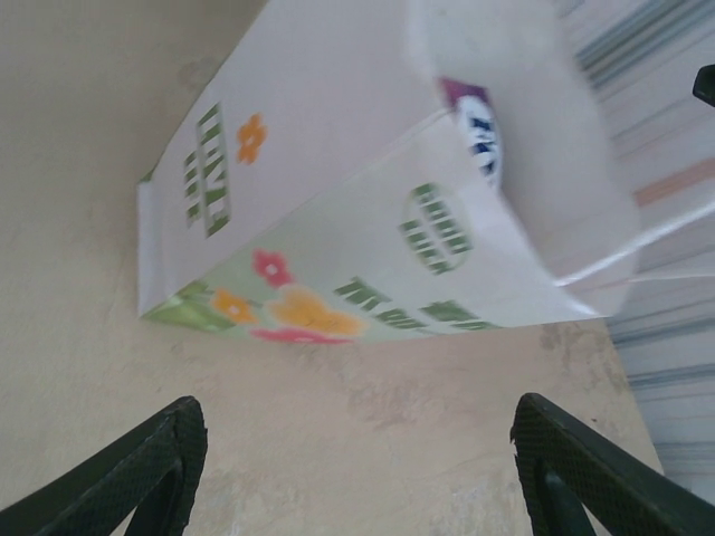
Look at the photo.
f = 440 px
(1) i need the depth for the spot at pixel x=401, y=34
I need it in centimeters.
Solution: 14.2 cm
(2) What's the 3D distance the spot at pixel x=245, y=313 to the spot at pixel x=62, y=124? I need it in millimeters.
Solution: 215 mm
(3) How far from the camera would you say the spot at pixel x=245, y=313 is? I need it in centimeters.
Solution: 24.6 cm
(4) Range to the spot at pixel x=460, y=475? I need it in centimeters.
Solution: 42.8 cm
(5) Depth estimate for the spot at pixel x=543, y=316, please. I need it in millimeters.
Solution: 165 mm
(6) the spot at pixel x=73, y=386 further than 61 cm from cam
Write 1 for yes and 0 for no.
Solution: 0
